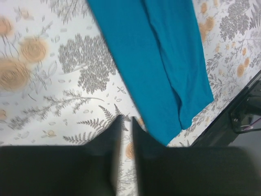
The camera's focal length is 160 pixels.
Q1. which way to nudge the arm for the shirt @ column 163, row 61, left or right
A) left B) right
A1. B

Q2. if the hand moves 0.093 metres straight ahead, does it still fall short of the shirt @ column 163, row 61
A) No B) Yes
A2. B

